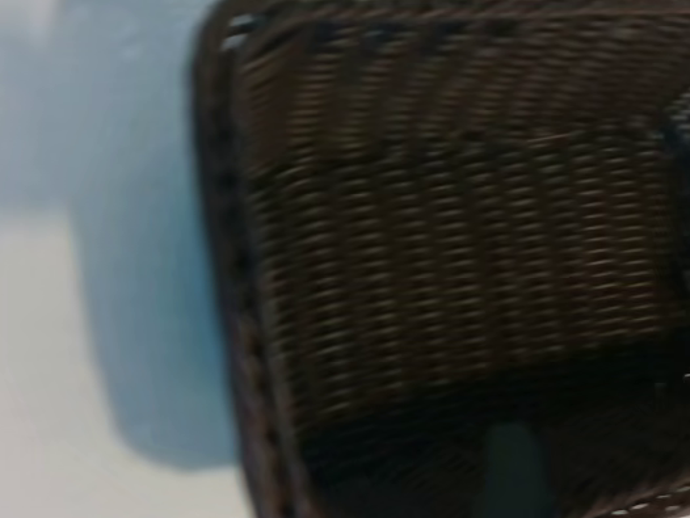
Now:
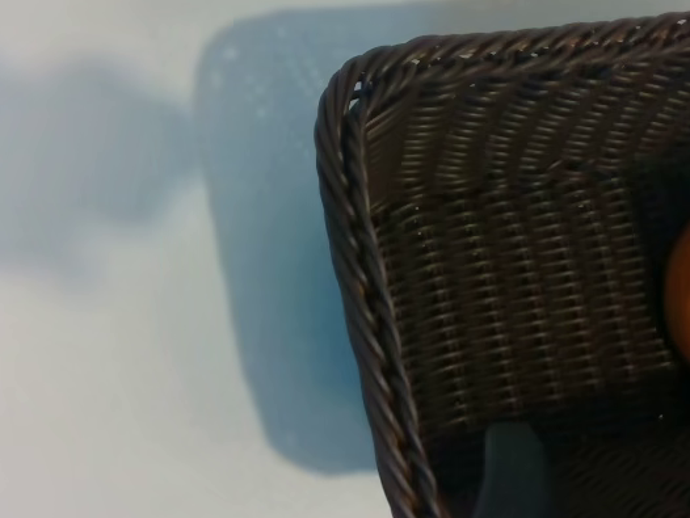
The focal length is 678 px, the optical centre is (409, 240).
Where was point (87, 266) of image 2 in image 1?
out of view
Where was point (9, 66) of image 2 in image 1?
out of view
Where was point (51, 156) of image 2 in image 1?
out of view
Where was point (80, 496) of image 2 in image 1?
out of view
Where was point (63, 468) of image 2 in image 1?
out of view
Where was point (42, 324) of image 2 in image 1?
out of view
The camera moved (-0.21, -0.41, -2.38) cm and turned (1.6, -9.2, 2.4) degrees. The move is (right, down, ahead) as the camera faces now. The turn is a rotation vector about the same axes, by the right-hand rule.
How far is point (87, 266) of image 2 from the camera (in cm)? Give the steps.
Same point in image 1: out of view, so can't triangulate
Depth ≈ 24.2 cm
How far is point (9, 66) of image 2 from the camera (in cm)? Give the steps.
Same point in image 1: out of view, so can't triangulate
Depth ≈ 23.9 cm
